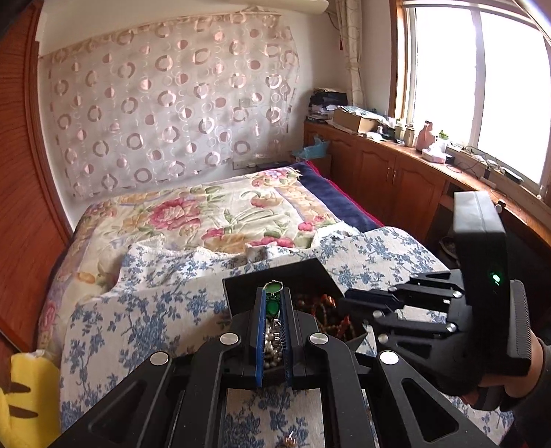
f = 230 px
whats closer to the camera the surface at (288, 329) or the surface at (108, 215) Going with the surface at (288, 329).
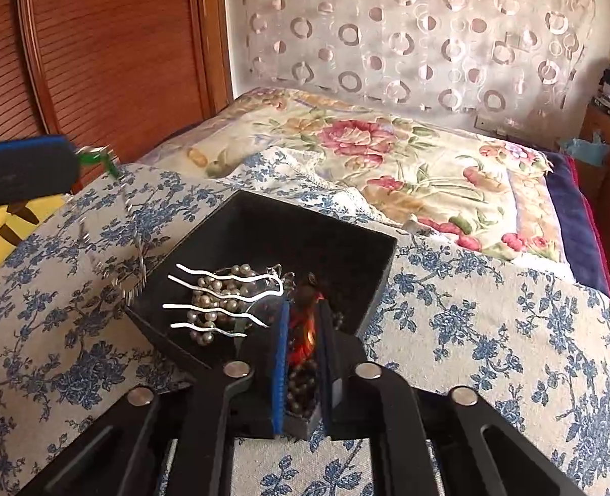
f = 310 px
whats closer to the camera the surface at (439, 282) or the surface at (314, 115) Going with the surface at (439, 282).
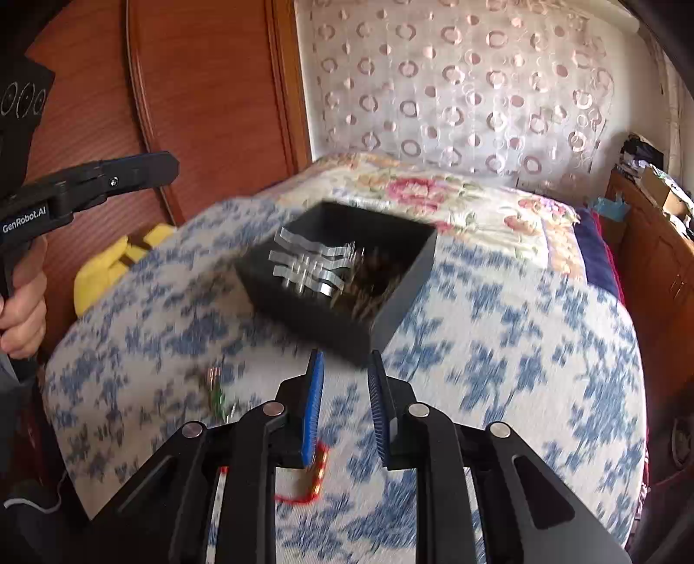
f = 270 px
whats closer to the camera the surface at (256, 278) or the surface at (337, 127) Going with the surface at (256, 278).
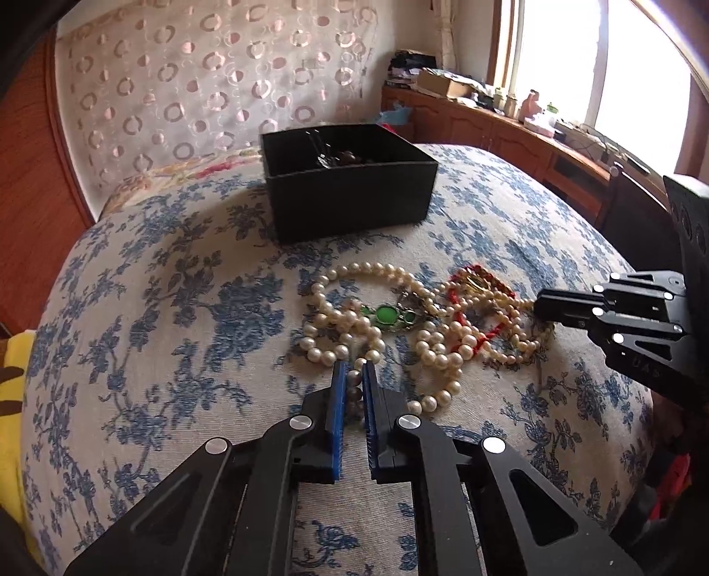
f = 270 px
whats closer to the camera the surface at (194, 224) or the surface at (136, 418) Going with the surface at (136, 418).
